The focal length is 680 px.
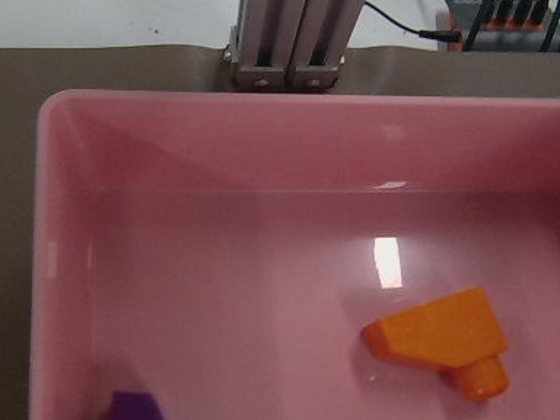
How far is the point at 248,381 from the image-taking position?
0.37 metres

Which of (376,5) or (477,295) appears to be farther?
(376,5)

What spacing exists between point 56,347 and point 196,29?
34.7 centimetres

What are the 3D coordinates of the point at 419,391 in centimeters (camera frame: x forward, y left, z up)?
(37.7, -7.7, -10.1)

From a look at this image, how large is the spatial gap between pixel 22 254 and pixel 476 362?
25.2 centimetres

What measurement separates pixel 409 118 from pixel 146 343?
182 mm

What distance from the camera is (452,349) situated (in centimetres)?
35.6

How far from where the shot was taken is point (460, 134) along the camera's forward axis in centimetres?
35.6

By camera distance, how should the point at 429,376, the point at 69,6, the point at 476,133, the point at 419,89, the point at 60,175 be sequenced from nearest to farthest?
the point at 60,175, the point at 476,133, the point at 429,376, the point at 419,89, the point at 69,6

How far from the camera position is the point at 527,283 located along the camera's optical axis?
408mm

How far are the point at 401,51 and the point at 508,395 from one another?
225 millimetres

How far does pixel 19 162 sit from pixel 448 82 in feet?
0.90

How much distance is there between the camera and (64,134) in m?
0.32

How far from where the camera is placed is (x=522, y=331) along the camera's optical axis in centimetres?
39.7

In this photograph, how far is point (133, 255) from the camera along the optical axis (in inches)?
14.98

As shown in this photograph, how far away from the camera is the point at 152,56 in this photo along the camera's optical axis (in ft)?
1.39

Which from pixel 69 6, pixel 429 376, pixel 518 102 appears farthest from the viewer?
pixel 69 6

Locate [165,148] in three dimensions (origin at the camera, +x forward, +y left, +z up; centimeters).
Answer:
(34.9, 5.9, 3.2)

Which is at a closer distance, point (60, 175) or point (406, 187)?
point (60, 175)

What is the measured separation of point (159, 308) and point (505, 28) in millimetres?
378

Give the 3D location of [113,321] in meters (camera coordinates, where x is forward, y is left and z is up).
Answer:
(0.367, 0.091, -0.061)

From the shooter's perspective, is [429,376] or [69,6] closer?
[429,376]

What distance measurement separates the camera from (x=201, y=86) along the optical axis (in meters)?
0.42
